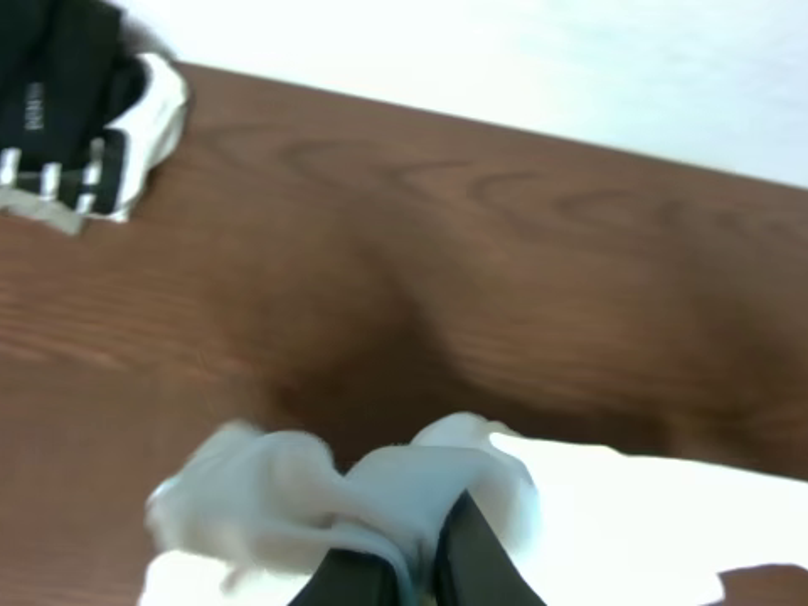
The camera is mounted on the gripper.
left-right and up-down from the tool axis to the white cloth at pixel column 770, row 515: right 23.5 cm and down 21.3 cm
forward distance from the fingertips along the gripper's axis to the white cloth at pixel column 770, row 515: 19.1 cm
